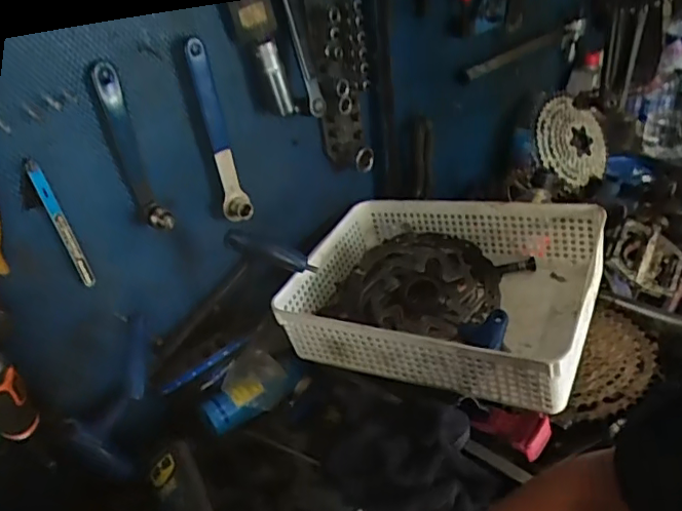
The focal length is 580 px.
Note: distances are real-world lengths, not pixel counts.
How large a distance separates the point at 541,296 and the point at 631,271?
0.19 meters

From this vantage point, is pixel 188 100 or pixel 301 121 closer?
pixel 188 100

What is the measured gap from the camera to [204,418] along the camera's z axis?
0.67m

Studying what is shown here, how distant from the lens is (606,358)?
0.62 meters

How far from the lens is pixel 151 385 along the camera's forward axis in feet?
2.12

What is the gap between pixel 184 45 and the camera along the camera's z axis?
1.793ft

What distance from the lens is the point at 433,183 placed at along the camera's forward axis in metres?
1.00

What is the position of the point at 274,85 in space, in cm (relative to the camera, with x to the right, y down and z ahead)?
(-7.1, -18.2, 62.3)

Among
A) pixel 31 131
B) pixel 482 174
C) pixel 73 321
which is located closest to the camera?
pixel 31 131

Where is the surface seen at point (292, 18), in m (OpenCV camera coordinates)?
(-0.051, -0.246, 0.605)

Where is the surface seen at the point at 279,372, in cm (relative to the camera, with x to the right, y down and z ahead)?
(-7.5, 14.5, 71.9)

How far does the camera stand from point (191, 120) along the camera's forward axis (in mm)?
582

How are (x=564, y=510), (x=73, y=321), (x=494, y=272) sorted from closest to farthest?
1. (x=564, y=510)
2. (x=73, y=321)
3. (x=494, y=272)

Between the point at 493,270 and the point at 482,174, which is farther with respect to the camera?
the point at 482,174

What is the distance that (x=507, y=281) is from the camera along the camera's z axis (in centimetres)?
70.9

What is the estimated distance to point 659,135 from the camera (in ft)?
3.86

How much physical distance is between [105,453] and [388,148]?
534mm

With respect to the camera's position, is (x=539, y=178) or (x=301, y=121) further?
(x=539, y=178)

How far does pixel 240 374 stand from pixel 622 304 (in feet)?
1.52

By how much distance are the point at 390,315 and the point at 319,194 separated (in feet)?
0.66

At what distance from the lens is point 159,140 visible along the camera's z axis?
561 millimetres

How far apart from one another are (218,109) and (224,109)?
12 mm

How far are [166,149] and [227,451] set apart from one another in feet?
1.12
